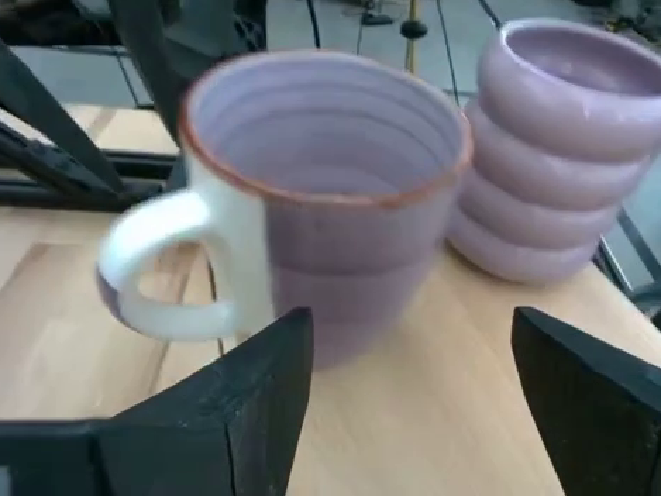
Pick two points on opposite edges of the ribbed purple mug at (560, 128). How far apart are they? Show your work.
True size ≈ 12.4 cm
Endpoints: (489, 272), (609, 32)
Apparent size = √((609 - 489)² + (272 - 32)²) = 268 px
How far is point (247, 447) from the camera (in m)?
0.06
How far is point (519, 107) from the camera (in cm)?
17.8
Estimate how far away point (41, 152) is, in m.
0.39
